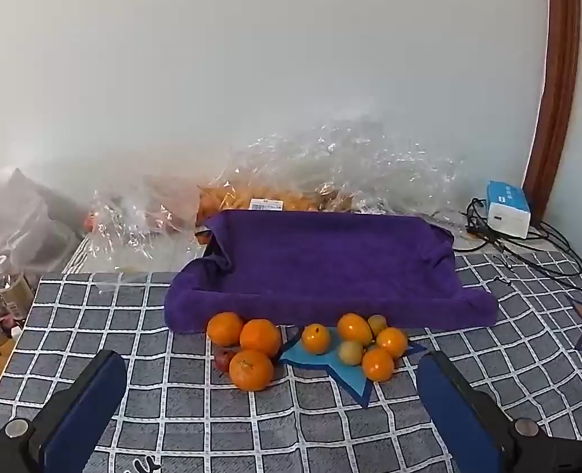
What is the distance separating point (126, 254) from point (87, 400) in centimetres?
42.9

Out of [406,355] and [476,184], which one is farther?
[476,184]

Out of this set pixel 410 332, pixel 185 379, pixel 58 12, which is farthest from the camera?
pixel 58 12

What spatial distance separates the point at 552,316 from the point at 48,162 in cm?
94.7

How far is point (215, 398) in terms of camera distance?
0.300m

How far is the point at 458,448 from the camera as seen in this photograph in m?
0.071

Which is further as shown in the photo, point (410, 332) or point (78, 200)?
point (78, 200)

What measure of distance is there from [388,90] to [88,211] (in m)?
0.658

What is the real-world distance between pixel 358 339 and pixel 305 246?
0.199 metres

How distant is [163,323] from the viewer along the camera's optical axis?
37.9cm

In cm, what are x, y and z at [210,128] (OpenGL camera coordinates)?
(-14.6, 20.0, -60.6)

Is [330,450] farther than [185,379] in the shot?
No

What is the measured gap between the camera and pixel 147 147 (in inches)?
24.05

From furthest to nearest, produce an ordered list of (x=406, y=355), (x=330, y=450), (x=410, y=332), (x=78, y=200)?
(x=78, y=200) > (x=410, y=332) > (x=406, y=355) > (x=330, y=450)

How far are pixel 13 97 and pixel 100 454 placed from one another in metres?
0.688

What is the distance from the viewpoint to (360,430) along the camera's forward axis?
0.895 feet

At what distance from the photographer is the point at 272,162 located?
0.609m

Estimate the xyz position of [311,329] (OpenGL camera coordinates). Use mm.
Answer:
(22, -94, -348)

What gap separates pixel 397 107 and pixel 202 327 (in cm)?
52.1

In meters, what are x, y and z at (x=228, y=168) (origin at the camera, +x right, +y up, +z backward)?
(-0.108, 0.118, -0.591)

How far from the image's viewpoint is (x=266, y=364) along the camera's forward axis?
0.309 m

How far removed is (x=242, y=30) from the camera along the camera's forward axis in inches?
20.48

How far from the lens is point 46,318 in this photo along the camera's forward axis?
1.187ft
